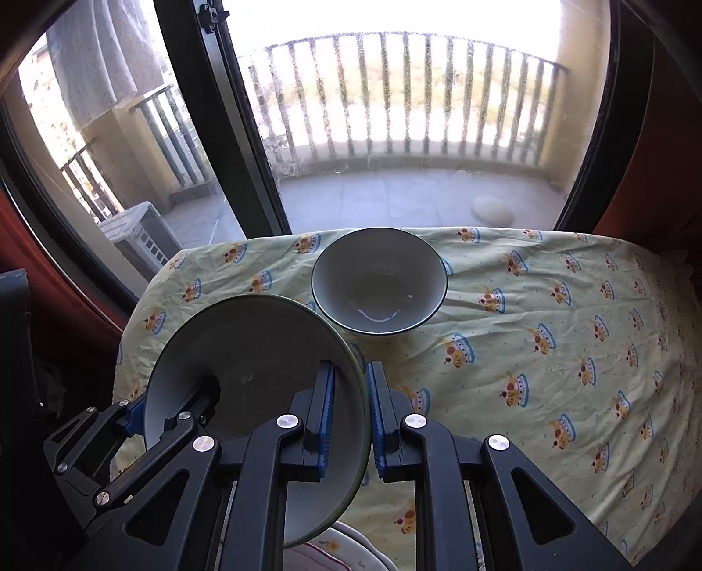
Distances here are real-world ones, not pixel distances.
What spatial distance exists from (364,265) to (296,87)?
360 mm

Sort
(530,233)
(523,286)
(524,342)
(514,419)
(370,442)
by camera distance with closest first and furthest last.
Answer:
(370,442)
(514,419)
(524,342)
(523,286)
(530,233)

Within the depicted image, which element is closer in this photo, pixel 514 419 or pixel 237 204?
pixel 514 419

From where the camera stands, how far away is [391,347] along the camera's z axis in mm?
282

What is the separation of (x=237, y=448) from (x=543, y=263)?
414 mm

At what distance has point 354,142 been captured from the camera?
0.46 metres

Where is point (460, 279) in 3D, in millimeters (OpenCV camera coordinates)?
(140, -28, 317)

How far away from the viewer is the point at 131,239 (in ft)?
3.27

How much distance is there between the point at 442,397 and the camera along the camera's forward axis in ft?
0.80

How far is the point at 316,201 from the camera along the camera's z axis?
568 millimetres

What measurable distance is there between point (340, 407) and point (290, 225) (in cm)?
59.6

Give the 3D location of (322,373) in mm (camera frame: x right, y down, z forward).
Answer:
(-10, 29, 105)

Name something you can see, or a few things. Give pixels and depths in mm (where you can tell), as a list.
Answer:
- window (395,110)
- table (570,352): 245 mm
- flowered plate (351,554)
- yellow crown-print cloth (548,308): 281 mm

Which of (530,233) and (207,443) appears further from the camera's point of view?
(530,233)

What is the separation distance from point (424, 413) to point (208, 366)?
19.6 centimetres

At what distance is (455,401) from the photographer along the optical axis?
24.2 cm

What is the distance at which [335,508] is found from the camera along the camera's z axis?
82mm

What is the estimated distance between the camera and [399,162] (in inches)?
19.66
